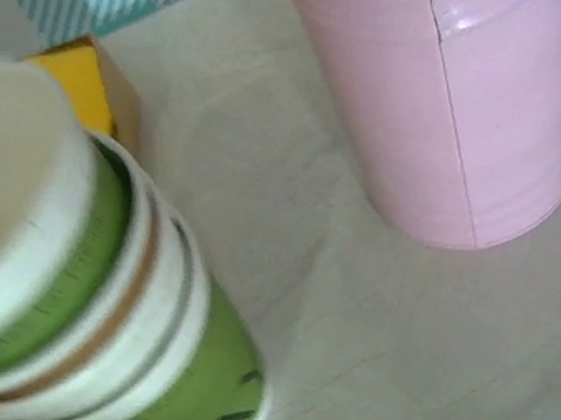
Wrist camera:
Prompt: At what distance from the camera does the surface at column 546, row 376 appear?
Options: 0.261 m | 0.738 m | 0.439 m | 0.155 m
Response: 0.261 m

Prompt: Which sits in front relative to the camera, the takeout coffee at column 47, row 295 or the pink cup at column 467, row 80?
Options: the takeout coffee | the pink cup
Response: the takeout coffee

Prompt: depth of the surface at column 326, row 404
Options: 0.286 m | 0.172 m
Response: 0.286 m

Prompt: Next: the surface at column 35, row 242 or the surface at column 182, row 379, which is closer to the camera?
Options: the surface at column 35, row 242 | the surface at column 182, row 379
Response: the surface at column 35, row 242

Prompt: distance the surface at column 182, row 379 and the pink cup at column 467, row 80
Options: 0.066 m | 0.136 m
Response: 0.136 m

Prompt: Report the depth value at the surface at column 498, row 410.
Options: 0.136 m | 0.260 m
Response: 0.260 m

